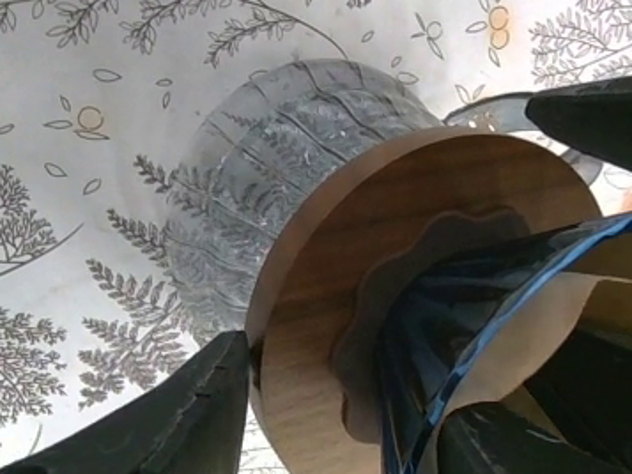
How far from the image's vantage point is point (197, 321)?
252 millimetres

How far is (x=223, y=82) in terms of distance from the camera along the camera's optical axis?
233 mm

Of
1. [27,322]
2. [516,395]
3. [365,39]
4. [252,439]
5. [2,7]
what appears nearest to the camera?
[516,395]

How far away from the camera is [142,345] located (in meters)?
0.245

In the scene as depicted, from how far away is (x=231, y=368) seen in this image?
0.119 m

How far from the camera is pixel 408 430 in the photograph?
0.113m

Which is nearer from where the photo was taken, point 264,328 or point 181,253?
point 264,328

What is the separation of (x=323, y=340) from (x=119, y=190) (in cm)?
10.9

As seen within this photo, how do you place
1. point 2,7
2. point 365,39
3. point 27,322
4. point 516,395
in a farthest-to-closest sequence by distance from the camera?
point 365,39 > point 27,322 > point 2,7 > point 516,395

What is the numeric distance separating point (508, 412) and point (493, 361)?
0.017 m

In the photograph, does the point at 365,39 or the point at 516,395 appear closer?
the point at 516,395

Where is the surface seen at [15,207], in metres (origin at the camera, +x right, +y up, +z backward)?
(-0.092, 0.009, -0.213)

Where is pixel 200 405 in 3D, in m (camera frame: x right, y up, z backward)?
(-0.016, -0.024, -0.099)

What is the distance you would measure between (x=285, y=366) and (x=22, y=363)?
0.400 feet

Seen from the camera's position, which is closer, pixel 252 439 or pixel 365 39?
pixel 365 39

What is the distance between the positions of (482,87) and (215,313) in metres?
0.141

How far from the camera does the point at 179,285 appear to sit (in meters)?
0.245

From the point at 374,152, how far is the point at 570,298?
53mm

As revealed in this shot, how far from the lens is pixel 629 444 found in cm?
10.1

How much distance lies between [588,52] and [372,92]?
12.0cm

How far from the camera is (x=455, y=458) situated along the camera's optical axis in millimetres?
82

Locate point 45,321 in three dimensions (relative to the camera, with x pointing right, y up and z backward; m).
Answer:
(-0.089, -0.028, -0.227)

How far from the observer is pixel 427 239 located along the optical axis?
0.149 meters
